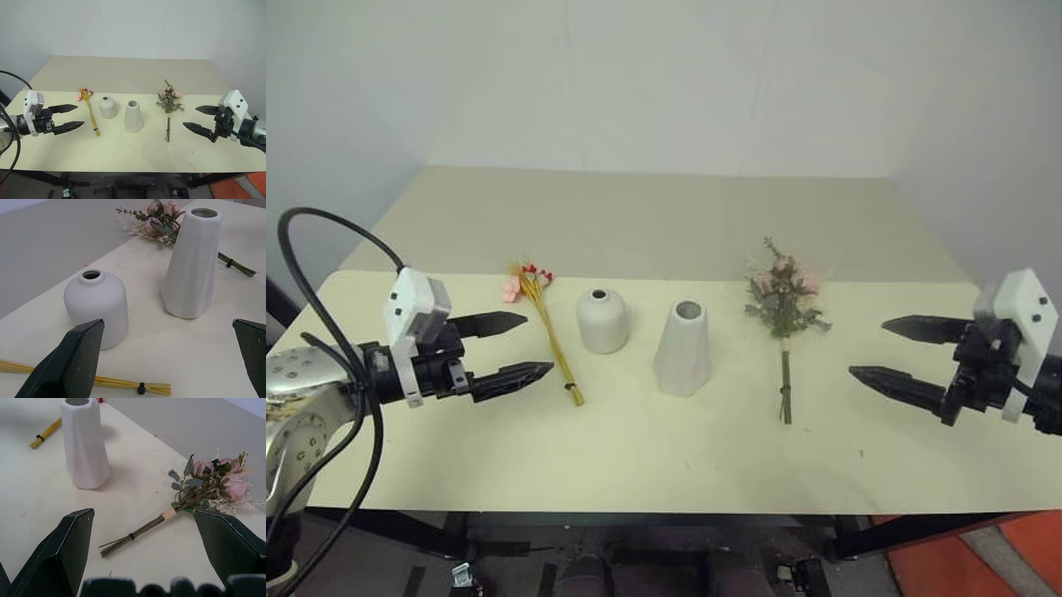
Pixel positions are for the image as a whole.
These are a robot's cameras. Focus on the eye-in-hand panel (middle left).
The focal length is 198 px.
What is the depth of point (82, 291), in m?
0.198
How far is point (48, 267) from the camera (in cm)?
37.9
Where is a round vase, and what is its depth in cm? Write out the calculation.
Position in the image: (96, 307)
Opposite edges: (68, 315), (127, 303)
Size in the image = sqrt((127 - 68)^2 + (315 - 303)^2) = 60 px
Actual size: about 6.6 cm
Distance = focal length * actual size / size in the image = 198 * 6.6 / 60 = 21.8 cm
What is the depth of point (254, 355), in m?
0.084
